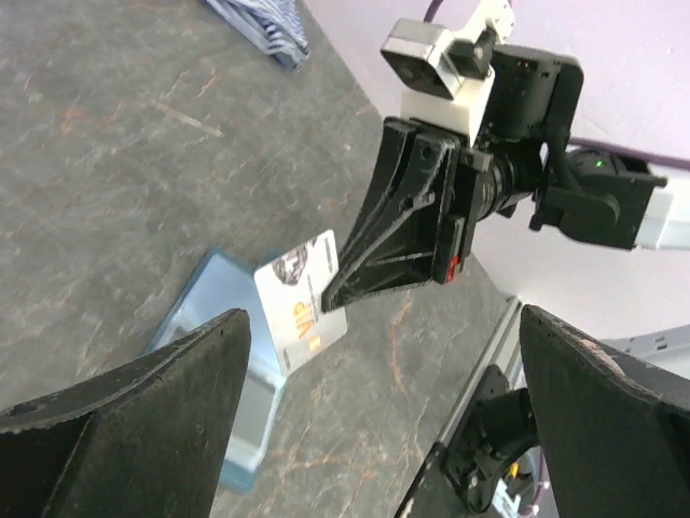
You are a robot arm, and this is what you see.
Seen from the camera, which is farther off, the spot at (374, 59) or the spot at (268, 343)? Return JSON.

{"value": "spot at (374, 59)"}

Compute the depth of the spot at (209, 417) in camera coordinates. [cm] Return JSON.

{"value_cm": 11.7}

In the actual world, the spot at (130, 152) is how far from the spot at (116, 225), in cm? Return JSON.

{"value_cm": 7.1}

